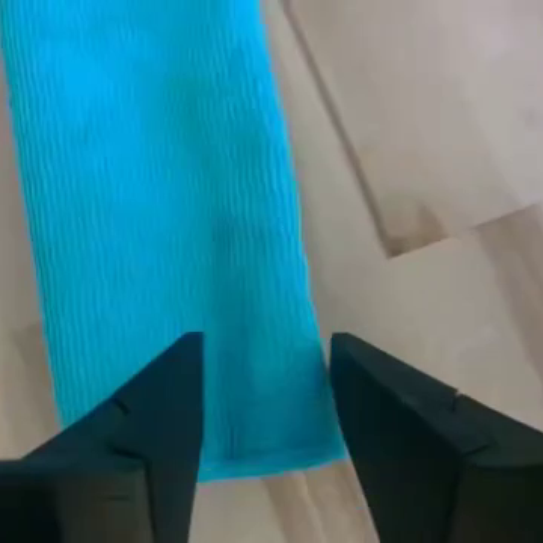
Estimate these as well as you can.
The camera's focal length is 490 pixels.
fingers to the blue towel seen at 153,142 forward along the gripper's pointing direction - 1.8 inches
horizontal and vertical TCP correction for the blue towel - 1.3 inches left, 1.6 inches up
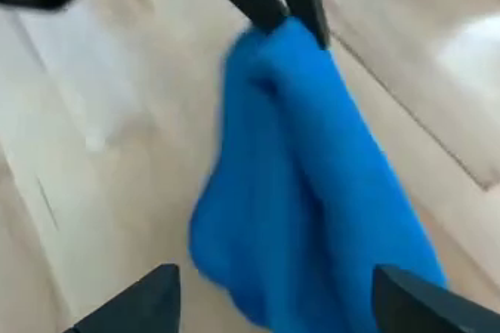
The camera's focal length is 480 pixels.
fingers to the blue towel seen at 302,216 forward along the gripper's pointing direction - 2.3 inches
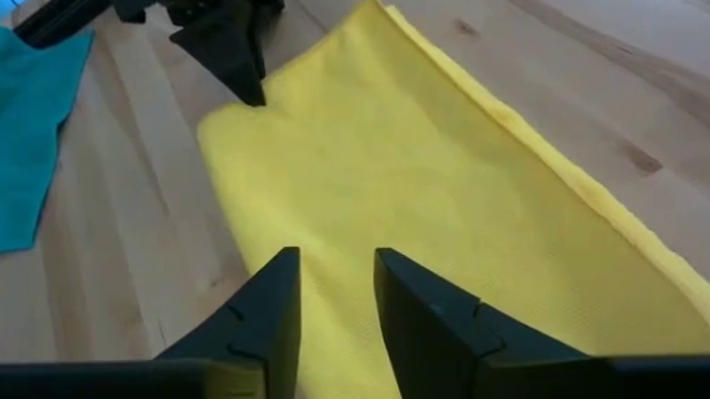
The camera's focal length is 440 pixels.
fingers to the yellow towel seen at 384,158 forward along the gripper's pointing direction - 7.4 inches
